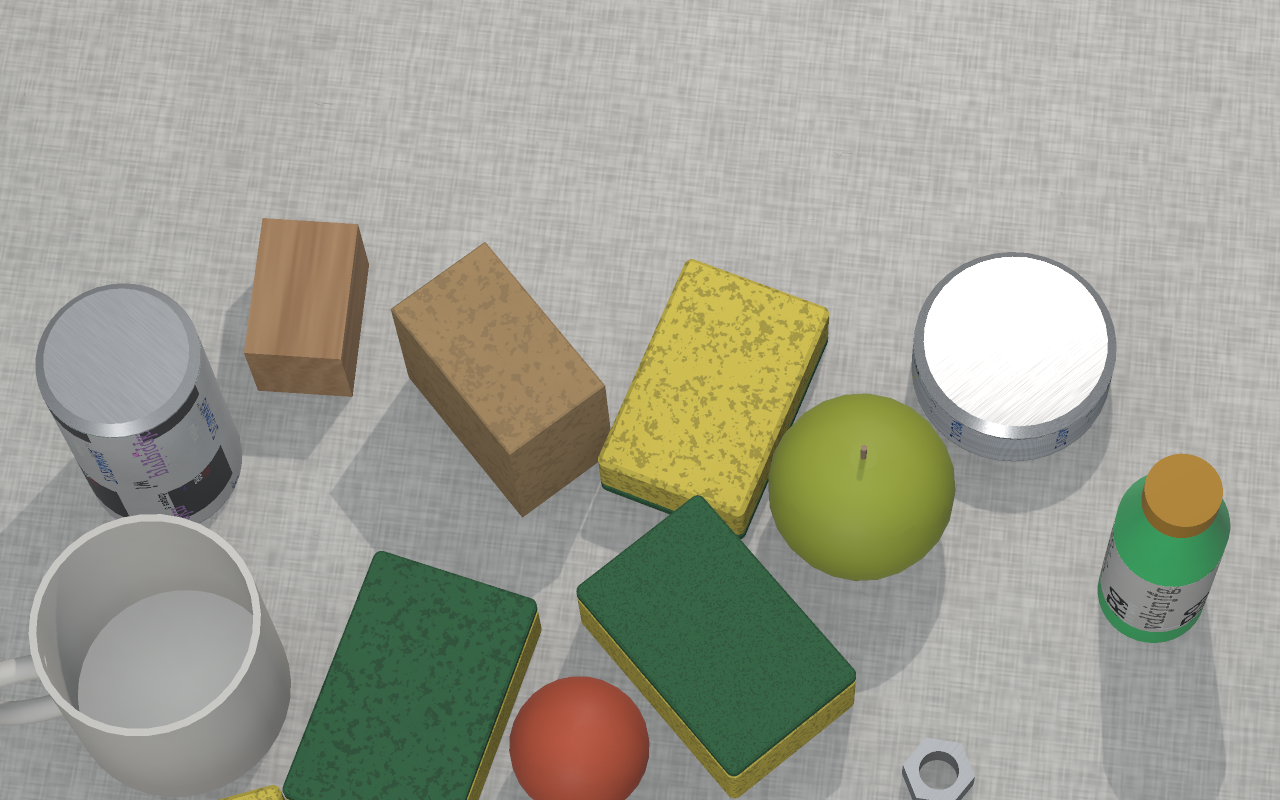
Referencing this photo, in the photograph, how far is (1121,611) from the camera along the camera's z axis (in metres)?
1.413

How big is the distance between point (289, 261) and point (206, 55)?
13.7cm

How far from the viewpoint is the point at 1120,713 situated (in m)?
1.421

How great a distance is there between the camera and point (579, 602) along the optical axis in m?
1.414

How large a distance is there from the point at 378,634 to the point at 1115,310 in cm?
34.8

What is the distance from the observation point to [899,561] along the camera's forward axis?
140.4 cm

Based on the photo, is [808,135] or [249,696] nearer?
[249,696]

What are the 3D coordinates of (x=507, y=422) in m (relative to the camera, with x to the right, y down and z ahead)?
(-0.054, 0.009, 1.396)

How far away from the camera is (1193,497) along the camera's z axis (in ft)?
4.344

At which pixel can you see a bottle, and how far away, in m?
(1164, 550), 1.342 m

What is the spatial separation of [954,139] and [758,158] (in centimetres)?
8.7

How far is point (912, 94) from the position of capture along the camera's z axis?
1529 mm

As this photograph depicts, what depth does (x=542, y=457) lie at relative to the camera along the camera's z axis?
141.9 cm

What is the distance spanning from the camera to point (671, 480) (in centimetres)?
143.2

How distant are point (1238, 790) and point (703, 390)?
0.275 m

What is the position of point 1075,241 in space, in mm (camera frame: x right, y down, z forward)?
(189, -69, 1500)

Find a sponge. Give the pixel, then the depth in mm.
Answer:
(716, 646), 1396 mm

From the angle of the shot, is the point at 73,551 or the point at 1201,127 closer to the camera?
the point at 73,551

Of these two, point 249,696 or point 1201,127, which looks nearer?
point 249,696
